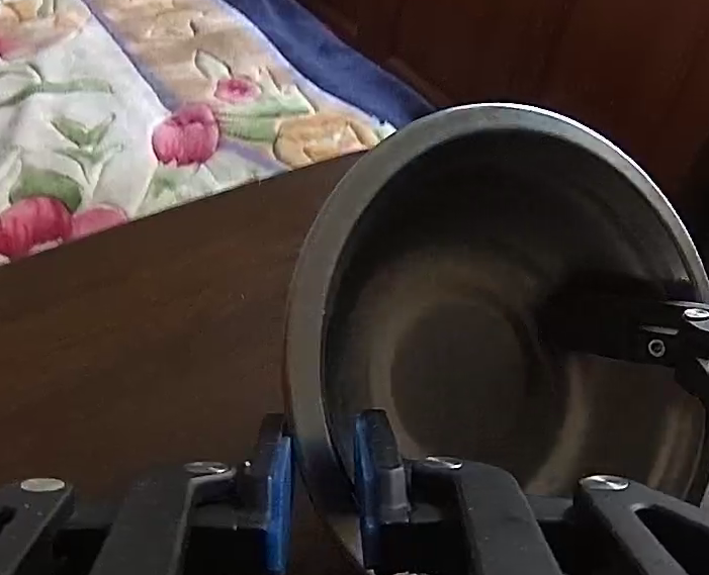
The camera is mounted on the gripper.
deeper object, the spot at 689,197 vs the spot at 503,172: The spot at 689,197.
the spot at 313,140 depth: 76.3 cm.
the spot at 85,449–the spot at 313,140 distance: 59.1 cm.
the spot at 544,260 camera distance: 20.6 cm.
the spot at 646,555 camera depth: 7.6 cm.
less depth (the spot at 85,449 vs the spot at 593,52): The spot at 85,449.
